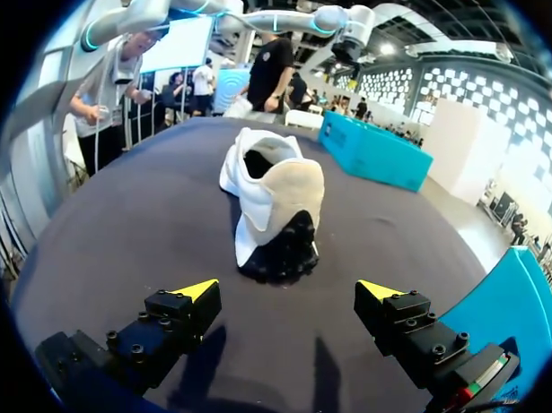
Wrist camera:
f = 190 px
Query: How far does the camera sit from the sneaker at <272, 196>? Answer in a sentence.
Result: The sneaker at <272, 196> appears at a camera distance of 0.151m.
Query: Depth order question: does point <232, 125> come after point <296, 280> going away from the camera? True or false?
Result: true
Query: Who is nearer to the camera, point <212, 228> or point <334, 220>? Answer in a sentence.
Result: For point <212, 228> versus point <334, 220>, closer to the camera is point <212, 228>.
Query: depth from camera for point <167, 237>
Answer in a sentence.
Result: Judging by eye, point <167, 237> is 0.207m from the camera.
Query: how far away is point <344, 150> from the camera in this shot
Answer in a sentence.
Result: Point <344, 150> lies at roughly 0.508m from the camera.
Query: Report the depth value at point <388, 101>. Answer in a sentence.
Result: The range from the camera to point <388, 101> is 5.518m.
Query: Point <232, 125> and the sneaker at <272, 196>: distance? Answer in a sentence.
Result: As the crow flies, point <232, 125> to the sneaker at <272, 196> is 0.725m.
